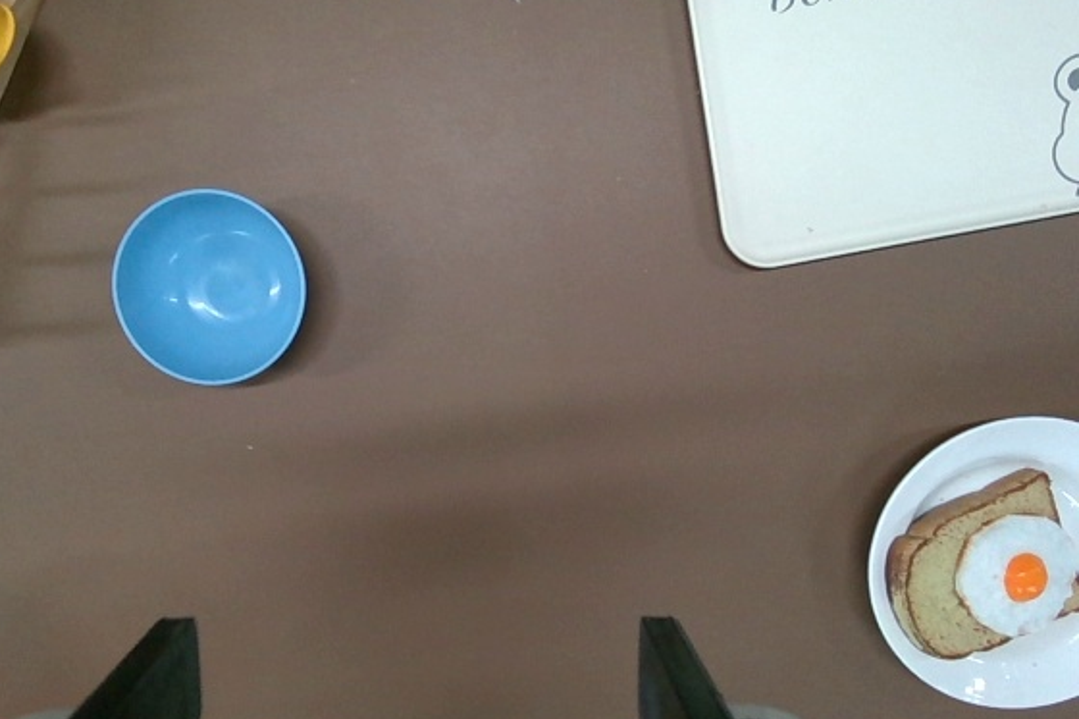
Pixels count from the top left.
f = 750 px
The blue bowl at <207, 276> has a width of 13.3cm.
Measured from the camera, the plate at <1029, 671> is 54.9cm away.
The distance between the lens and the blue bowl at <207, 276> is 55.1cm.
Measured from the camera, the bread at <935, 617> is 52.1cm away.
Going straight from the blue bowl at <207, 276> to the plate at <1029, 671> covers 67.6cm.
